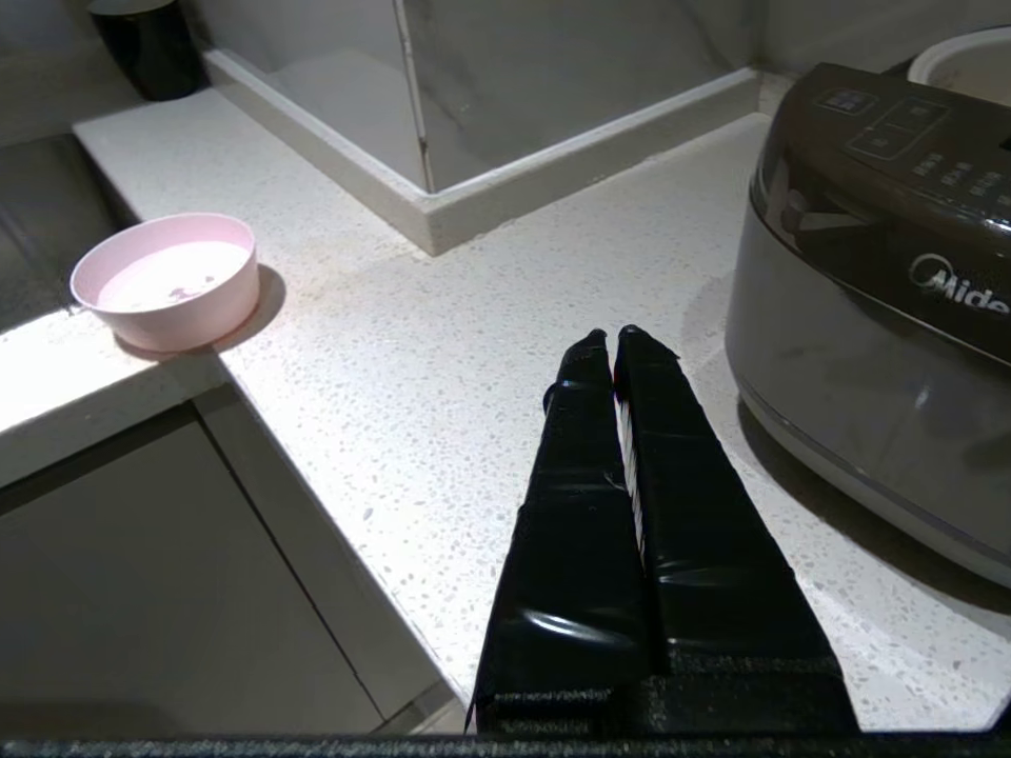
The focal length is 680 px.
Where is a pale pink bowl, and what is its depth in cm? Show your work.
Pixel: (167, 277)
Opposite edges: (85, 305), (256, 263)
Apparent span = √((256 - 85)² + (305 - 263)²) = 176 px
Real span ≈ 11.9 cm
Distance from the camera = focal length × real span / apparent span = 680 × 11.9 / 176 = 46.0 cm
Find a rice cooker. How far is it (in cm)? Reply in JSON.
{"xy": [982, 319], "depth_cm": 22.0}
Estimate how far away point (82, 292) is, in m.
0.445
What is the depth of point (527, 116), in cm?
54.0
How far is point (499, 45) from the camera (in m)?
0.492
